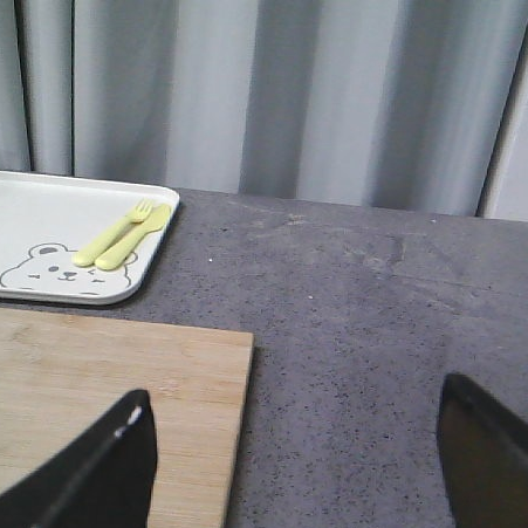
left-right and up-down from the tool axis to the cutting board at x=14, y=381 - Left by 19.0 cm; down by 13.7 cm.
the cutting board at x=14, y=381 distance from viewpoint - 39.0 cm.
